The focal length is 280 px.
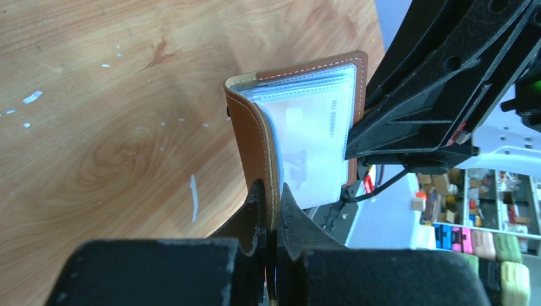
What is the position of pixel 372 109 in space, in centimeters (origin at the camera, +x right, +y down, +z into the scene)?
(5.8, -2.8, 16.6)

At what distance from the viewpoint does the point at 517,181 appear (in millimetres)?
3764

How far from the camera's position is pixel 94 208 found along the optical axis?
0.147 metres

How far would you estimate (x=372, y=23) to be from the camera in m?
0.531

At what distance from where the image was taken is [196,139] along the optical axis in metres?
0.200

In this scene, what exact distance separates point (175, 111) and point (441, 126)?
0.179m

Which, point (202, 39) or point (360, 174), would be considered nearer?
point (202, 39)

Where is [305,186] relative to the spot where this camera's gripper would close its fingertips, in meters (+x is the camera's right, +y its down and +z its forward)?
(0.020, 0.002, 0.024)

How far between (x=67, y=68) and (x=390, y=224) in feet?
2.059

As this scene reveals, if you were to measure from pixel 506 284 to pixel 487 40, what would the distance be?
419.0 centimetres

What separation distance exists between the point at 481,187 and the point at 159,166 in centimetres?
486.2

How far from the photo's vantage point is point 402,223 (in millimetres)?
703

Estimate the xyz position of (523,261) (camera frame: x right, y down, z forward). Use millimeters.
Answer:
(3154, 1349, 3473)

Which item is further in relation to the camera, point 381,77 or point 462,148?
point 462,148

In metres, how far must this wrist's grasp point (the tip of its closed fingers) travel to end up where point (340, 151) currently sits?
0.049

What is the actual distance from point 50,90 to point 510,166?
47.5 cm

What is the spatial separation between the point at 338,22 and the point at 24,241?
0.418 metres

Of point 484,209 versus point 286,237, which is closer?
point 286,237

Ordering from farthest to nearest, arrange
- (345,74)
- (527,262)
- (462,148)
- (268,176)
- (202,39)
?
(527,262)
(462,148)
(202,39)
(345,74)
(268,176)

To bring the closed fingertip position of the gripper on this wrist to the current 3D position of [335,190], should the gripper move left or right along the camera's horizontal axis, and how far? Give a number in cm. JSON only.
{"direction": "right", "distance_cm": 4.2}

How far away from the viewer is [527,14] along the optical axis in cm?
13.8

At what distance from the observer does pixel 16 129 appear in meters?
0.122

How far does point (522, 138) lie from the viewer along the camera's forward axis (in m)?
0.344

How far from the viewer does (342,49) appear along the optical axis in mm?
412

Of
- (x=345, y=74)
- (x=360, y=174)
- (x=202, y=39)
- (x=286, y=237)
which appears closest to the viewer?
(x=286, y=237)

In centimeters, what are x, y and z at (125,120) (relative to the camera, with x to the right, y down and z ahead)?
(-8.8, -2.0, 16.0)

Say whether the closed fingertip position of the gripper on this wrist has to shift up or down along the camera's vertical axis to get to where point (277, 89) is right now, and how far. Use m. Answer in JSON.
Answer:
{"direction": "up", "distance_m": 0.050}
